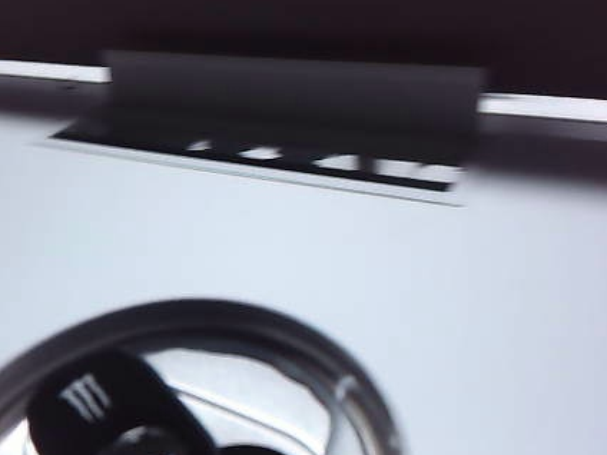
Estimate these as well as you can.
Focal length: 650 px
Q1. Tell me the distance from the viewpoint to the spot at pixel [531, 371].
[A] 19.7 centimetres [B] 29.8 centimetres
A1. B

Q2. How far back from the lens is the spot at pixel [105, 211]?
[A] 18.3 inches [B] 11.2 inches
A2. A

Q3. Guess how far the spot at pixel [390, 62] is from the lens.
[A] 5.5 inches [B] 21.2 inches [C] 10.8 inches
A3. B

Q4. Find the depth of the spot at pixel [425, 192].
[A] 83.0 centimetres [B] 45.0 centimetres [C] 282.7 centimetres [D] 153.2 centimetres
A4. B

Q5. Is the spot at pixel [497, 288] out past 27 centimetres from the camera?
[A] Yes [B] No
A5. A

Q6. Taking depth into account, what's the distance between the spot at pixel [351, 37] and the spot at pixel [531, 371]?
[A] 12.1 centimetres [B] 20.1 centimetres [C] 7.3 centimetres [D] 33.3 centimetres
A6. D

